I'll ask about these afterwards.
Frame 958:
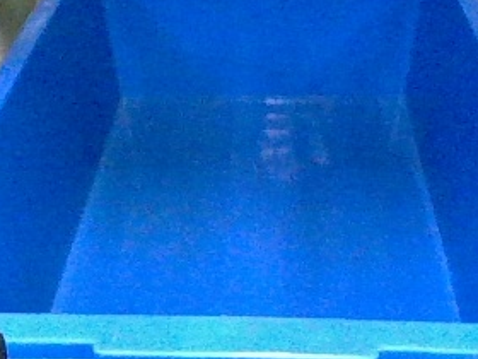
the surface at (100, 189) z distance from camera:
65.4 centimeters
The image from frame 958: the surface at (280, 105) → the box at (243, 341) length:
51.3 centimeters
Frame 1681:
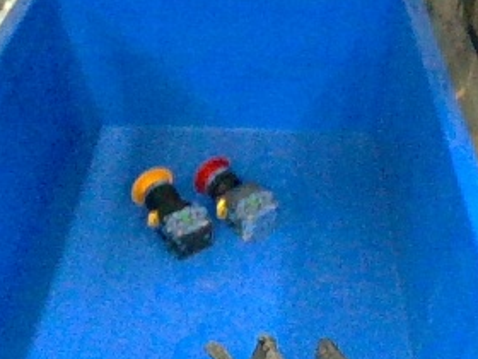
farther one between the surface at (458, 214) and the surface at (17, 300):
the surface at (17, 300)
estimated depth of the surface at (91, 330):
51.0 centimeters
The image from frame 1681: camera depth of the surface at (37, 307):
52.8 centimeters
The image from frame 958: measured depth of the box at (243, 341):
28.4 centimeters
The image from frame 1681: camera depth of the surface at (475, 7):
96.7 centimeters
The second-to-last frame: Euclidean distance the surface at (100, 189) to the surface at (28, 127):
15.3 centimeters
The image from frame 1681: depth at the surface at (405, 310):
50.5 centimeters
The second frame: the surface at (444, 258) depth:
39.7 centimeters
